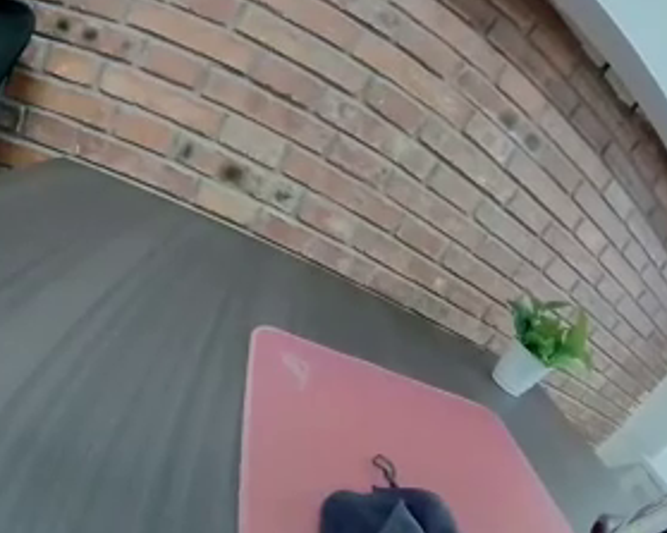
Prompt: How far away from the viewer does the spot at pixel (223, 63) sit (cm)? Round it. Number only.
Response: 61

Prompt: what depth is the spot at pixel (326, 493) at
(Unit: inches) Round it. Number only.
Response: 9

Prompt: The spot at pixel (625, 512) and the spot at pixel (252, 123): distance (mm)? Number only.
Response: 962

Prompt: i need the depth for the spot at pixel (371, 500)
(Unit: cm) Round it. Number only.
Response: 21

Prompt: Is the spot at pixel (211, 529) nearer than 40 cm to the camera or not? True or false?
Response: True.

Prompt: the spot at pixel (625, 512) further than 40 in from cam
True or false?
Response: False.

